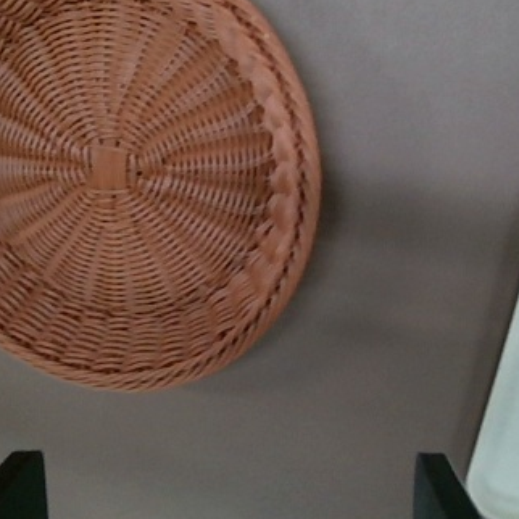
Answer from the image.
the round reddish-brown basket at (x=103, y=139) forward separation from fingertips along the tool axis (cm):
28.1
the round reddish-brown basket left or right of hand:
left
Tool tip up/down in camera frame to the round reddish-brown basket:
up
